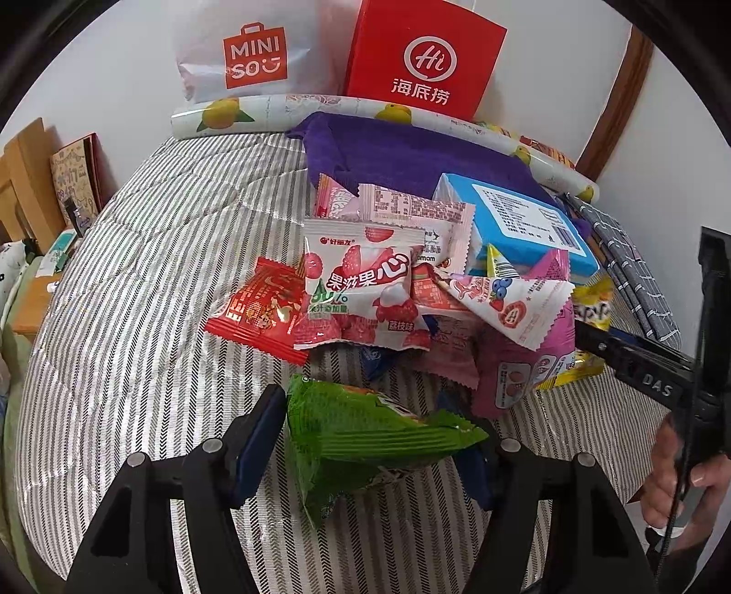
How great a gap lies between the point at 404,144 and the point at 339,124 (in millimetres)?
99

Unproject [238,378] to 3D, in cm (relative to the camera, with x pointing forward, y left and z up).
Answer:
(14.0, 6.6, -3.3)

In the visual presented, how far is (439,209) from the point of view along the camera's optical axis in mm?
159

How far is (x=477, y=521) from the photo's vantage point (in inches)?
4.57

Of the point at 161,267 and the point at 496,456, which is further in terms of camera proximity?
the point at 161,267

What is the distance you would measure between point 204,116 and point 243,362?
36.3cm

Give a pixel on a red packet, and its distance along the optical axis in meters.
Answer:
(258, 311), 0.136 meters

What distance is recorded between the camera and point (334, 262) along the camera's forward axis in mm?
146

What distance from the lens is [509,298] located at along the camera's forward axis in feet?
0.355

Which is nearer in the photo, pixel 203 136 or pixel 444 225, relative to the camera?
pixel 444 225

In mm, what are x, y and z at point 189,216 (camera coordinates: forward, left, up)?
(207, 154, 91)

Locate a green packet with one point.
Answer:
(366,439)

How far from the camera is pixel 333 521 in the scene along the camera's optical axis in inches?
4.30

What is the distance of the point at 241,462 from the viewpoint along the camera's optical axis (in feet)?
0.211

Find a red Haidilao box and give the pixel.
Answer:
(421, 60)

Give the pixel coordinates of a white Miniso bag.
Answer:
[247, 55]

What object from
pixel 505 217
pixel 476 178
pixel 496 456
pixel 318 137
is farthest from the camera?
pixel 476 178

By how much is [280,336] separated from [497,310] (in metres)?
0.101

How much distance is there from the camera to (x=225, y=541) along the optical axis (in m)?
0.038

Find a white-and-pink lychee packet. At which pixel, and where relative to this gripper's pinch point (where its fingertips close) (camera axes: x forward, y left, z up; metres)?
[361, 293], offset (0.003, -0.001, 0.046)

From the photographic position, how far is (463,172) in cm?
35.1

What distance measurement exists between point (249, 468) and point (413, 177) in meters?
0.329

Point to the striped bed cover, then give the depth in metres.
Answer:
(160, 283), 0.164 metres
